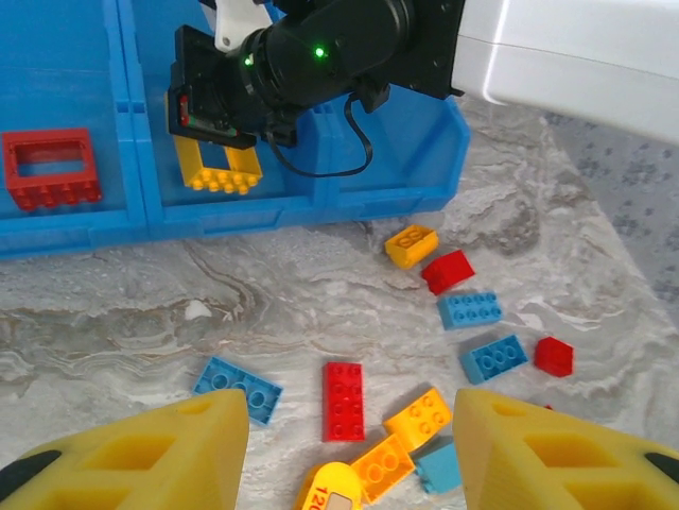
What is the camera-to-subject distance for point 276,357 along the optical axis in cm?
36.7

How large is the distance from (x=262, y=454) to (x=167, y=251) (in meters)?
0.195

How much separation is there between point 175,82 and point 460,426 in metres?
0.284

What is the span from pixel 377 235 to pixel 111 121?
0.969ft

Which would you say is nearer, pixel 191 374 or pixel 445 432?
pixel 191 374

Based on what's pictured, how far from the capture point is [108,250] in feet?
1.193

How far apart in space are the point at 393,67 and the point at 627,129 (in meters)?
0.106

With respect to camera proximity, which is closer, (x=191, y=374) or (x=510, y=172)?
(x=191, y=374)

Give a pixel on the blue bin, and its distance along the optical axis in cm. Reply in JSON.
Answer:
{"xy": [318, 201], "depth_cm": 38.2}

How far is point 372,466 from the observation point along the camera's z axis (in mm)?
330

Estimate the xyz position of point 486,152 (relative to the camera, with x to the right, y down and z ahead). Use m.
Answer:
(0.201, -0.146, 0.589)

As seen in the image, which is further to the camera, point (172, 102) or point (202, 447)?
point (172, 102)

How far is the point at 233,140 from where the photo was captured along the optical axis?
0.318 metres

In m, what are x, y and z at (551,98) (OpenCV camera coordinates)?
(0.086, -0.065, 0.172)

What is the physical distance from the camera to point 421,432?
35.7 centimetres

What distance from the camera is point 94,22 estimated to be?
15.86 inches

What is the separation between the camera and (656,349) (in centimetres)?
51.7

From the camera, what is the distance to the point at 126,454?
7.1 centimetres
